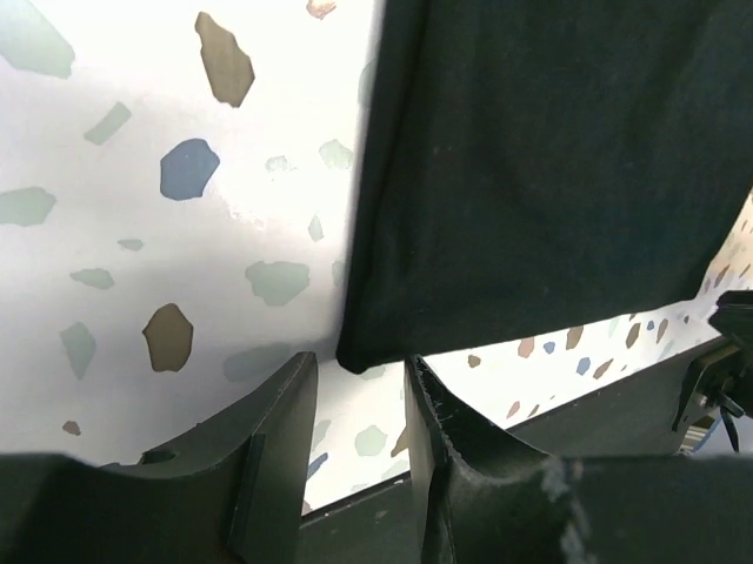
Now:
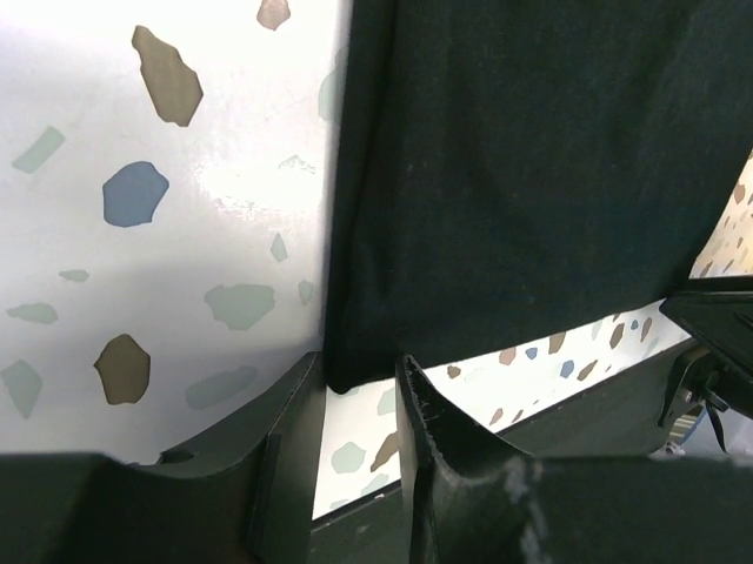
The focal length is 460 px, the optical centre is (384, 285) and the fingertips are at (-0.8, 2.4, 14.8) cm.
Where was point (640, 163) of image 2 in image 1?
[657, 163]
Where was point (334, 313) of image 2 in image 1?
[354, 294]
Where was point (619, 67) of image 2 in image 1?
[638, 65]
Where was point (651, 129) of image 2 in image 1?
[668, 129]
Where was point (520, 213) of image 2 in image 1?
[538, 204]
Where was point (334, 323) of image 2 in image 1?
[354, 304]
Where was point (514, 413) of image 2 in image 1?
[531, 407]
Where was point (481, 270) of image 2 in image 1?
[498, 258]
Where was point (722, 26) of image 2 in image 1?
[741, 29]
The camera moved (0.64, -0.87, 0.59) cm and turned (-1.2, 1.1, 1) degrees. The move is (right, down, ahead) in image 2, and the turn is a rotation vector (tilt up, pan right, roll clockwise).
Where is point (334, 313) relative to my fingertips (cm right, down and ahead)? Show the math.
Same point in image 1: (354, 294)
Lens distortion: small
Without the rotation = (354, 294) rotated by (1.2, -1.1, -1) degrees = (345, 285)
Parallax in y = 285 - 313 = -28 px
Pixels from centre = 285 - 285 = 0 px
Depth = (focal length × move down - pixels from centre × move ahead) / parallax = (460 × (-0.87) - 0 × 0.59) / (-28) = (-400.2 - 0) / (-28) = -400.2 / (-28) = 14.3 cm
Right of the camera = (x - centre x) × depth / focal length = (334 - 384) × 14.3 / 460 = -1.6 cm
Down from the camera = (y - centre y) × depth / focal length = (313 - 285) × 14.3 / 460 = 0.9 cm
From the fingertips = (right, down, depth) - fingertips = (-1.6, 0.9, 14.3) - (-0.8, 2.4, 14.8) = (-0.8, -1.5, -0.5) cm
Would closing now pinch that exact spot? maybe
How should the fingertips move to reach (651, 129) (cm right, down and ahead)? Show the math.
Same point in image 1: (668, 129)
Lens distortion: small
Without the rotation = (668, 129) rotated by (1.2, -1.1, -1) degrees = (655, 115)
Parallax in y = 115 - 129 = -14 px
Pixels from centre = 115 - 285 = -170 px
Depth = (focal length × move down - pixels from centre × move ahead) / parallax = (460 × (-0.87) - (-170) × 0.59) / (-14) = (-400.2 - (-100.3)) / (-14) = -299.9 / (-14) = 21.4 cm
Right of the camera ≈ 12.6 cm
Down from the camera ≈ -7.4 cm
From the fingertips = (right, down, depth) - fingertips = (12.6, -7.4, 21.4) - (-0.8, 2.4, 14.8) = (13.4, -9.8, 6.6) cm
Would closing now pinch that exact spot? no
